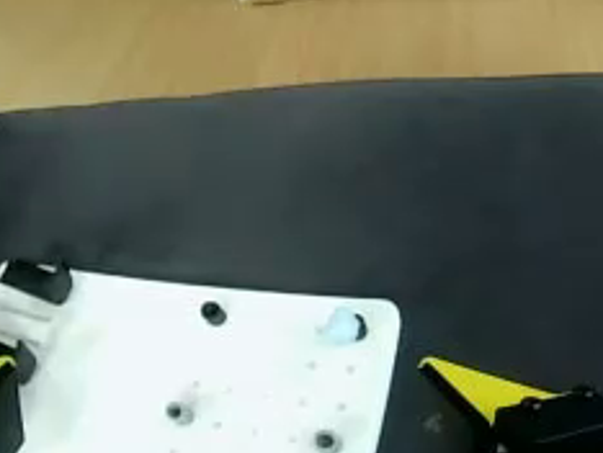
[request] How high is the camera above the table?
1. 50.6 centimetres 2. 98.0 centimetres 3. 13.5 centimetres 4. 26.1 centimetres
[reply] 4.
